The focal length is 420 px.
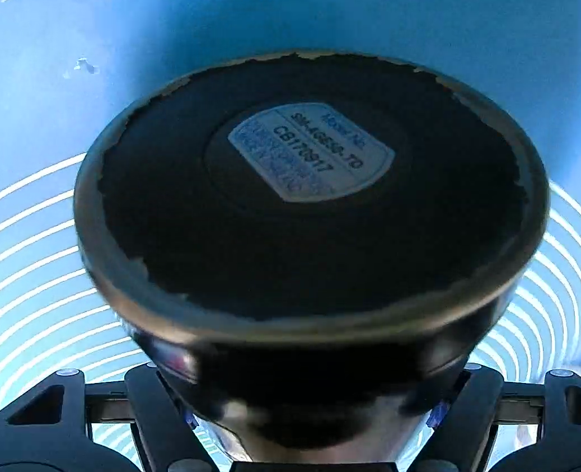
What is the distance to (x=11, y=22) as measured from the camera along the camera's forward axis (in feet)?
0.326

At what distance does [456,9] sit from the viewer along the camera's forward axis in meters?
0.121

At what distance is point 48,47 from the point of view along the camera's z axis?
0.358 ft

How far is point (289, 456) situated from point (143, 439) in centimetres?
2.9

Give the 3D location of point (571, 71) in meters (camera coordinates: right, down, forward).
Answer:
(0.119, -0.073, 0.139)

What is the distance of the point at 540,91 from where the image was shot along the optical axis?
145 millimetres

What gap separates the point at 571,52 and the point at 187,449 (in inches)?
7.47

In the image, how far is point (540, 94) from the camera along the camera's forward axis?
14.6cm

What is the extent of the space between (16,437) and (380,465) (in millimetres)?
63

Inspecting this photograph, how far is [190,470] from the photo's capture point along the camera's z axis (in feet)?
0.186

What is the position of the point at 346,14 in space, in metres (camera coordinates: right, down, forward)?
(0.017, -0.071, 0.120)

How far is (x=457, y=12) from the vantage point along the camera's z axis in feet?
0.400

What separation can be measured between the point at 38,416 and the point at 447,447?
83 millimetres

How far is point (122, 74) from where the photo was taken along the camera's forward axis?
0.400 ft

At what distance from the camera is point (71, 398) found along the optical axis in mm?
75

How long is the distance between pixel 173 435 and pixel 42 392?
1.41 inches

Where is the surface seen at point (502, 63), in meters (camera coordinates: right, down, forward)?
(0.080, -0.067, 0.136)
